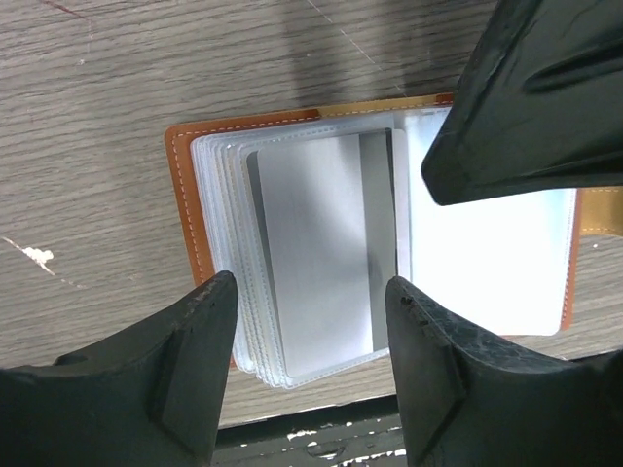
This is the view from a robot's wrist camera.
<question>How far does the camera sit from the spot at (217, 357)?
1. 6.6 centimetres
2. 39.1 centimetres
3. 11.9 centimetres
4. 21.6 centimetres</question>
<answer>3.</answer>
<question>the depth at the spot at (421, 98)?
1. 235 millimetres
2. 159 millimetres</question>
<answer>2.</answer>
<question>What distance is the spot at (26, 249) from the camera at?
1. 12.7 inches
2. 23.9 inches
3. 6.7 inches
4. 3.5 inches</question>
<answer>3.</answer>
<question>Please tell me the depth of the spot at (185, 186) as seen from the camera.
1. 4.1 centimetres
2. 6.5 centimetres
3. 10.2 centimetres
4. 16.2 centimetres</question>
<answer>4.</answer>
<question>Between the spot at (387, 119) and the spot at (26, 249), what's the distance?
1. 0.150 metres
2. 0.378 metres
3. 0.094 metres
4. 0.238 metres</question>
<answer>1.</answer>
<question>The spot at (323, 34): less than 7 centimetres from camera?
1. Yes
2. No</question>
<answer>2.</answer>
